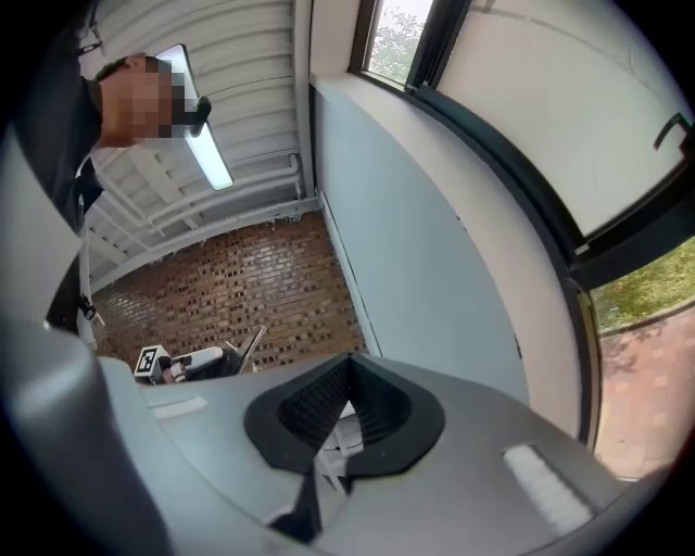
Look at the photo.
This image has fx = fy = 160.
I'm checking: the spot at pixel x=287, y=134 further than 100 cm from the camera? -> Yes
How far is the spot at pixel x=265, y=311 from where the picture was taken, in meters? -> 1.388 m
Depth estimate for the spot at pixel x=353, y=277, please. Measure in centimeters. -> 120.7 cm
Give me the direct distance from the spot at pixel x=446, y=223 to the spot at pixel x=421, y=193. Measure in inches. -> 3.8 in
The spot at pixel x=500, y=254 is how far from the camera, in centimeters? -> 24.8 cm
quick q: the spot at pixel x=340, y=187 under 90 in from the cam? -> Yes
